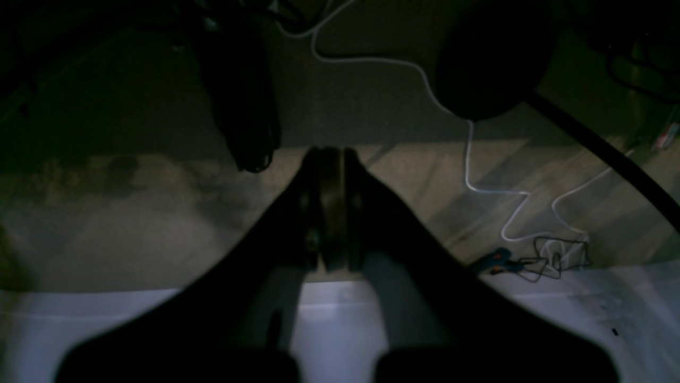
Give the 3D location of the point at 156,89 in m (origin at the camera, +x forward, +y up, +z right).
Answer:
(0.213, 0.075, -0.135)

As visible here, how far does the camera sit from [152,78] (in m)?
0.208

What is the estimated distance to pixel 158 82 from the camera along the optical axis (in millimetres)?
210

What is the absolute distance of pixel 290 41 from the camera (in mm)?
200

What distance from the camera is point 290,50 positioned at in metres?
0.204

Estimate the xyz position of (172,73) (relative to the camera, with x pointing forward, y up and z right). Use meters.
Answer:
(0.207, 0.085, -0.120)

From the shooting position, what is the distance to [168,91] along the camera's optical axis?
0.215 meters

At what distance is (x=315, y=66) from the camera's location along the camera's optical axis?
8.37 inches

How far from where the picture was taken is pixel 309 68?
21.3 centimetres

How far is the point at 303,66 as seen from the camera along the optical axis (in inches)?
8.34

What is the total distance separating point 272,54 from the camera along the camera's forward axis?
20.5cm
